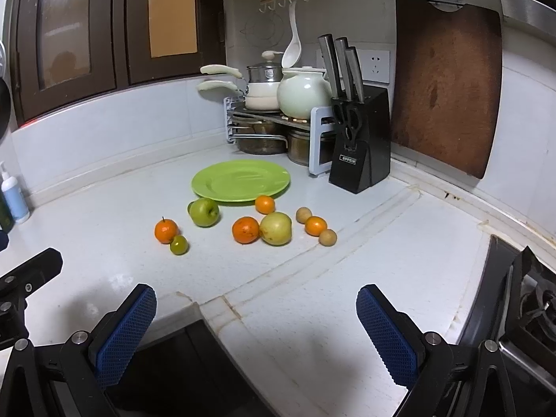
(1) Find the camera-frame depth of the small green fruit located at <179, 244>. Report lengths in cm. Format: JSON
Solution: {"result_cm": 35.3}
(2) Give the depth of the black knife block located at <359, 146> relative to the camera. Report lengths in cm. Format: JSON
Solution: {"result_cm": 46.5}
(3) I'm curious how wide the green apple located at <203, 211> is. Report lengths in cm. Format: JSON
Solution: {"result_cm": 5.1}
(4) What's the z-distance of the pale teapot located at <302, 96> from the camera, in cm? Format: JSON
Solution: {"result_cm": 50.9}
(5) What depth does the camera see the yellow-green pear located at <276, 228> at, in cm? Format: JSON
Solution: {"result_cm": 35.1}
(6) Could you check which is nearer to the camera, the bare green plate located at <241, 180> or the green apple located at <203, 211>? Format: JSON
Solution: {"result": "green apple"}
